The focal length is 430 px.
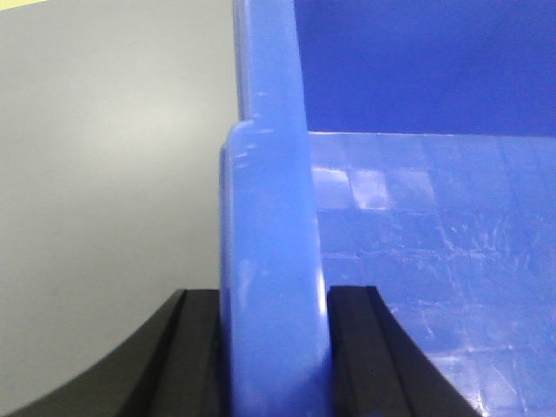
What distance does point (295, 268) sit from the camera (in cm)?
8.6

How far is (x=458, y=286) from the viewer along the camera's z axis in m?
0.284

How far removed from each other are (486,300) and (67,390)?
280mm

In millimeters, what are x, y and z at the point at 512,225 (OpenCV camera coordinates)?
(174, 26, 309)

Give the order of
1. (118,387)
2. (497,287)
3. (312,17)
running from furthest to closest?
(497,287) → (312,17) → (118,387)

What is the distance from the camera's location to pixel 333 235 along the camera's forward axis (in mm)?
287

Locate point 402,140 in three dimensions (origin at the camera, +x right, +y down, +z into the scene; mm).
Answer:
(99, -36, 318)

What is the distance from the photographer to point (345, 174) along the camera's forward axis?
30.7 centimetres

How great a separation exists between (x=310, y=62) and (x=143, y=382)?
0.674 feet

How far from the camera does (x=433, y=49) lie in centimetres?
24.5

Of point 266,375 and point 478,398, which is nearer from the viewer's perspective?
point 266,375

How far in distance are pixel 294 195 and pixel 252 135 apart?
0.017 metres

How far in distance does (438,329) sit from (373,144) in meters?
0.131

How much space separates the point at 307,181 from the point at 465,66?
0.212m

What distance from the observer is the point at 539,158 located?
12.94 inches

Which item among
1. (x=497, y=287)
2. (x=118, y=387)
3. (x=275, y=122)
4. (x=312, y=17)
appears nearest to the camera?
(x=118, y=387)

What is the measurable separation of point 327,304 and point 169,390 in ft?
0.124

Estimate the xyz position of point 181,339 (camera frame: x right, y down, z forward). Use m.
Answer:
(-0.018, 0.030, 0.087)

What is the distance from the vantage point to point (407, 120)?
0.305 metres

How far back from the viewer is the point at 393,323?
0.090 m

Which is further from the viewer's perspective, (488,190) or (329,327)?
(488,190)

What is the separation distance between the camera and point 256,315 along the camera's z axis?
0.082m

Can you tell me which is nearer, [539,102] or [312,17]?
[312,17]
